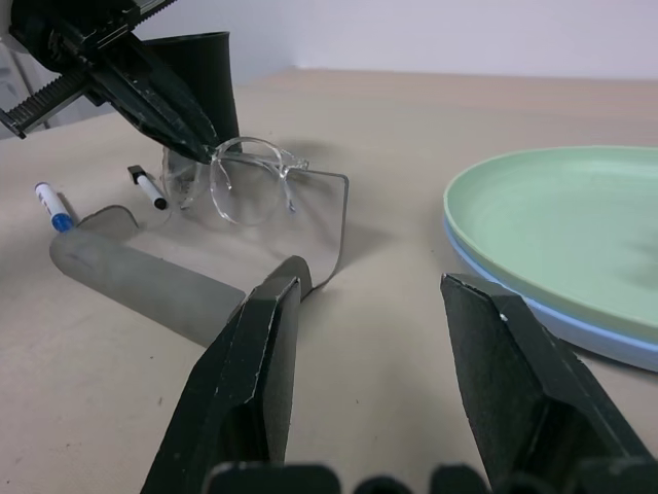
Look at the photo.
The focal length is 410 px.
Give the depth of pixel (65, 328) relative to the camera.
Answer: 19.9 cm.
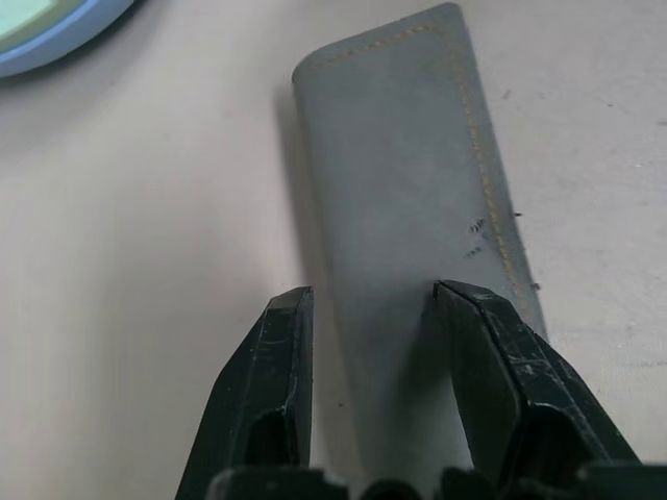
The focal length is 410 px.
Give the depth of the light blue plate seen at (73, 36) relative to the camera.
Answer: 16.4 cm.
